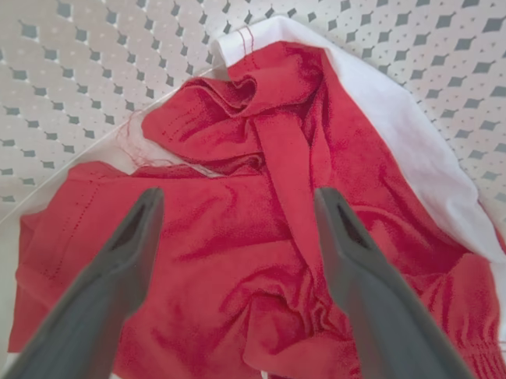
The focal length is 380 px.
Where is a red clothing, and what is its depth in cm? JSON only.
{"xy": [221, 262], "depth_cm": 18.7}
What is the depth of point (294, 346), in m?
0.170
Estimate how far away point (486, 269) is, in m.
0.151
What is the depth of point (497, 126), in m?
0.161
